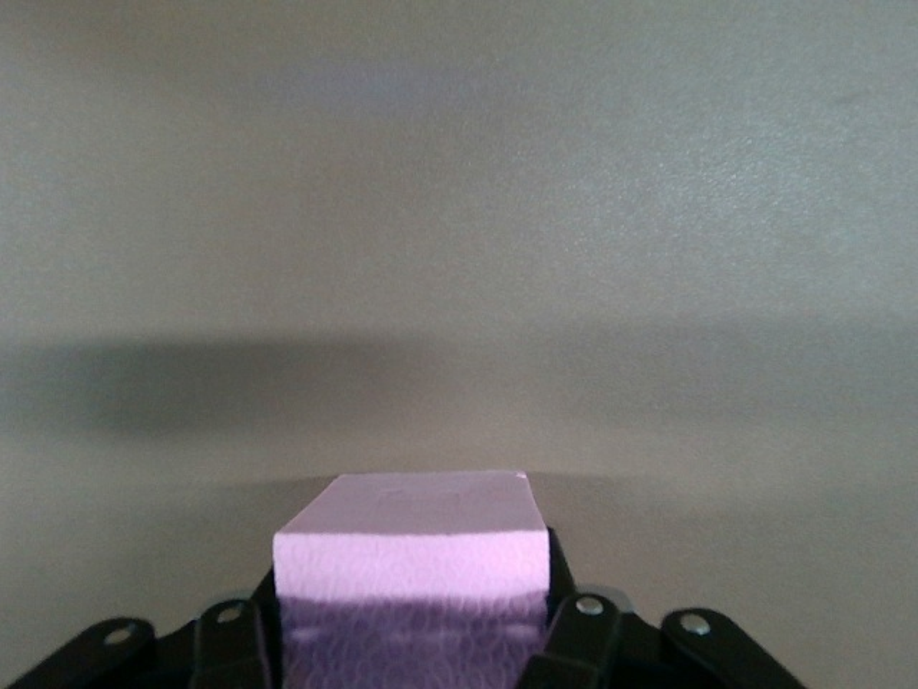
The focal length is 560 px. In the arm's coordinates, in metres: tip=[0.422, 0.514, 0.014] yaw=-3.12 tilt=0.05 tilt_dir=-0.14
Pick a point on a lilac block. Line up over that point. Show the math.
Lilac block: at (413, 534)
Going straight down, the gripper lands at: (425, 549)
Error right in the image ≈ 0.003 m
Error up in the image ≈ 0.027 m
Image right, in the arm's axes = (cos(yaw), sin(yaw)) = (cos(-3.12), sin(-3.12)) = (-1.000, -0.022)
Image up, in the arm's axes = (-sin(yaw), cos(yaw)) = (0.022, -1.000)
Move = error right * image right + error up * image up = 0.003 * (-1.000, -0.022) + 0.027 * (0.022, -1.000) = (-0.002, -0.027) m
Goal = tip + move = (0.422, 0.514) + (-0.002, -0.027) = (0.420, 0.487) m
Length of the move = sqrt((-0.002)^2 + (-0.027)^2) = 0.027 m
Already lined up (within 0.02 m)? 0.027 >= 0.02, so no
